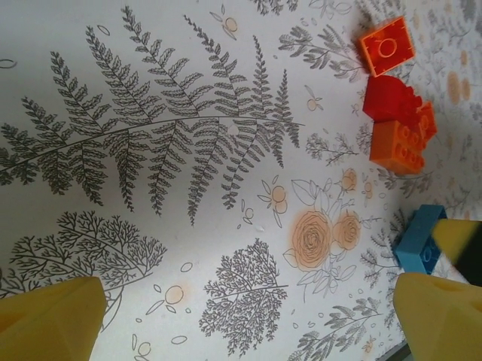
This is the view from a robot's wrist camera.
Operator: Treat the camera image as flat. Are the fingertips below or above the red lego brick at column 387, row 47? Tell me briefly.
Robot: The fingertips appear below the red lego brick at column 387, row 47 in the camera image.
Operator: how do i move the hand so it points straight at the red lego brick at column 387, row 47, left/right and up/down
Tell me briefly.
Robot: 10.7 centimeters to the right and 6.7 centimeters up, roughly.
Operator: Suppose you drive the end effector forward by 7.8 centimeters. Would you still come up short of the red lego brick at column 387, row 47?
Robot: yes
